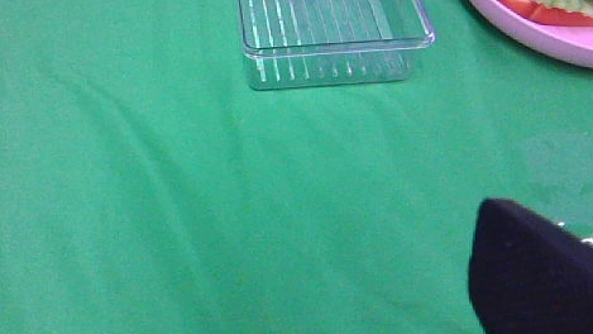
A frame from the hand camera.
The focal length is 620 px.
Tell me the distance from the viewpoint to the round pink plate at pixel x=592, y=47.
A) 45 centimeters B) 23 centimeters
A)
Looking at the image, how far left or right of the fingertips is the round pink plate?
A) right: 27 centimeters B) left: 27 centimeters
A)
